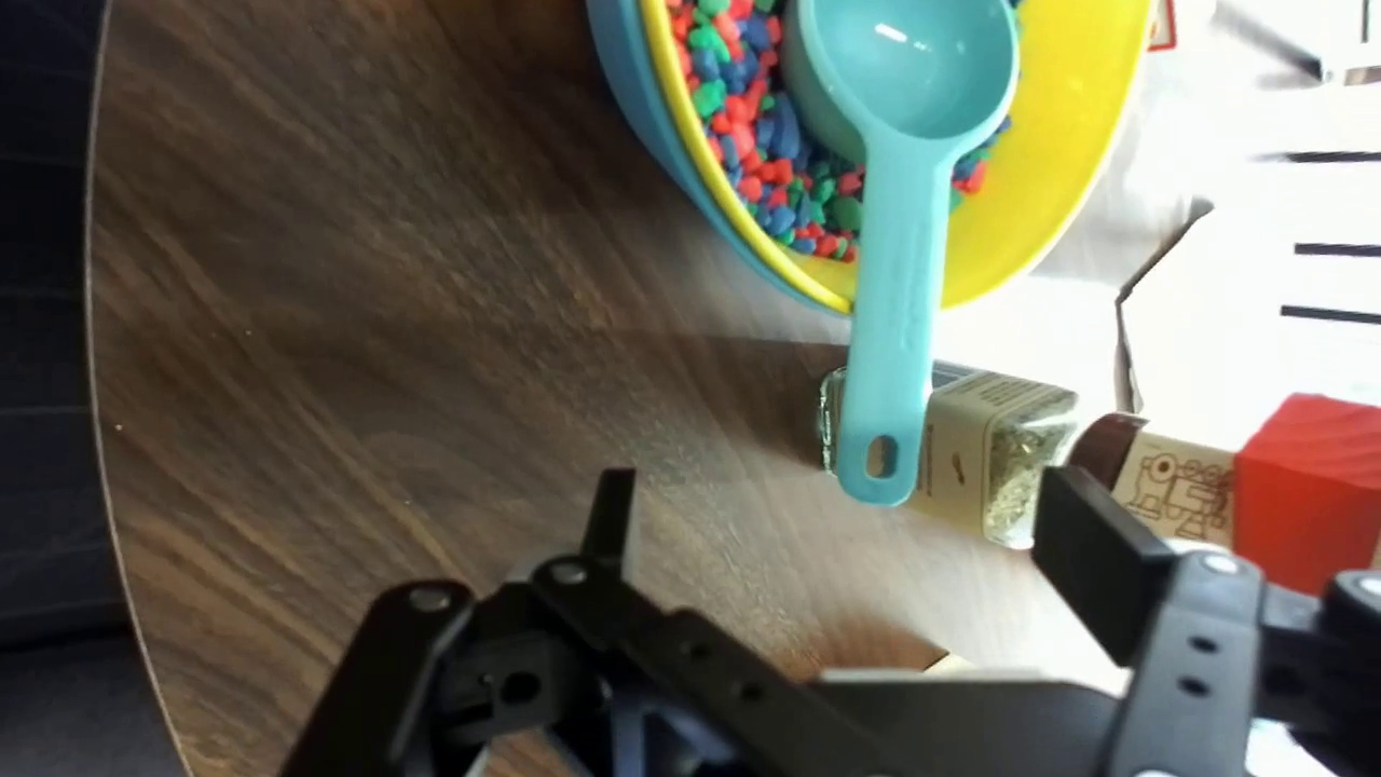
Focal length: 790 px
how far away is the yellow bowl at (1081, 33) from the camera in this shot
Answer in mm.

243 millimeters from the camera.

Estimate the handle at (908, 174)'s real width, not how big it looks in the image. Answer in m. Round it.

My estimate is 0.02 meters.

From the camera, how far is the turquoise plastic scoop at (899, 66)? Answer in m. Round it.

The camera is 0.20 meters from the turquoise plastic scoop at (899, 66).

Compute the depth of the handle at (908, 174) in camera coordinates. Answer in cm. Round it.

Around 19 centimeters.

